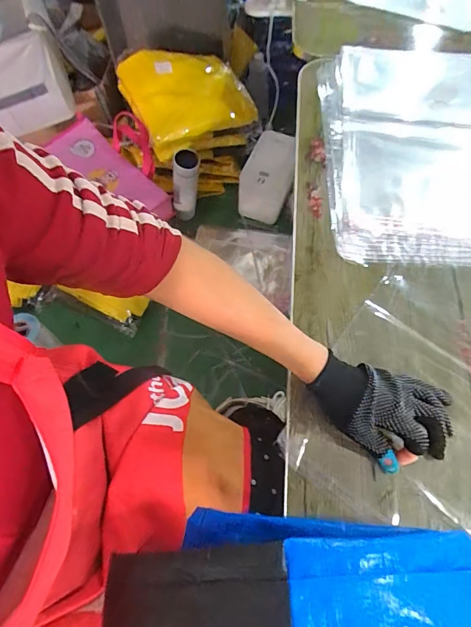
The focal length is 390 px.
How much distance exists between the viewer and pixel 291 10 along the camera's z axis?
75.8 cm

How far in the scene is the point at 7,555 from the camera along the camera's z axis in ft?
0.768

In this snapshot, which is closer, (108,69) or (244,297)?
(244,297)

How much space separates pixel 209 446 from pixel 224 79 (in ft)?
2.645

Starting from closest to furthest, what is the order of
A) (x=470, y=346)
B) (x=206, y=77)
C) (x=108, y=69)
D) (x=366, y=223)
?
(x=470, y=346) < (x=366, y=223) < (x=206, y=77) < (x=108, y=69)

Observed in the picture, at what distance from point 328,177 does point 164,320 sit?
52.3 cm

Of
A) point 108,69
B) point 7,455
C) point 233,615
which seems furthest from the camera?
point 108,69

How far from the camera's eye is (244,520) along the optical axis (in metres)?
0.378

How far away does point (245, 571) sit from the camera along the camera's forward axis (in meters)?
0.294

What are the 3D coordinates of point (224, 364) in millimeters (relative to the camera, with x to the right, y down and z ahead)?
(-27, 122, 937)

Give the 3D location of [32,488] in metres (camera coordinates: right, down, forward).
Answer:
(-0.126, 0.109, 0.243)

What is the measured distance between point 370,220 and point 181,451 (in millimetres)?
406

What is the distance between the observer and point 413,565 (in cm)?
30.7

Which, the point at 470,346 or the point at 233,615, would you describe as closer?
the point at 233,615

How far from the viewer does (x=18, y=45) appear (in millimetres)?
855

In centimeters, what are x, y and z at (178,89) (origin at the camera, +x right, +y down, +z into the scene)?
(-12.6, -49.5, 86.6)

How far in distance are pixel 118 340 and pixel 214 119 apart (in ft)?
1.853

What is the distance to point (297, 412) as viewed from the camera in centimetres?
44.2

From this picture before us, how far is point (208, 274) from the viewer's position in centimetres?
38.9

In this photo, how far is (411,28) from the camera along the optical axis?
0.785 m

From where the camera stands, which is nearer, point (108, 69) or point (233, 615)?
point (233, 615)

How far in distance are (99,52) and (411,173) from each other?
35.28 inches

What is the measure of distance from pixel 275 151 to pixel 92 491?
825 millimetres
